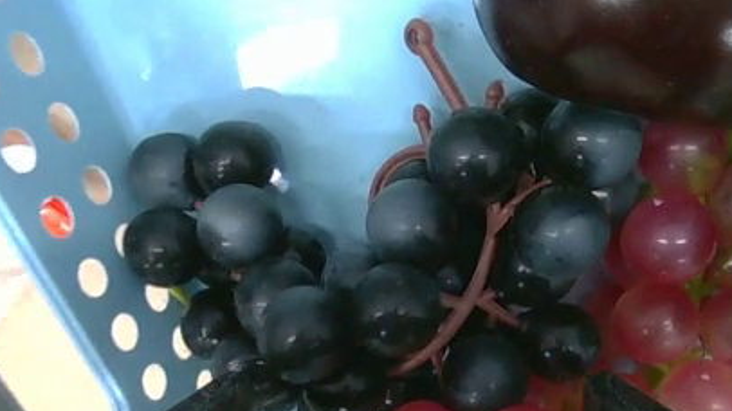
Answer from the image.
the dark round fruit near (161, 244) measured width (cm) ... 1.6
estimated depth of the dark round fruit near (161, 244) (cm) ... 15.6
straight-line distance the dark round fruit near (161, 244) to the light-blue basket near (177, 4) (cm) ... 5.2
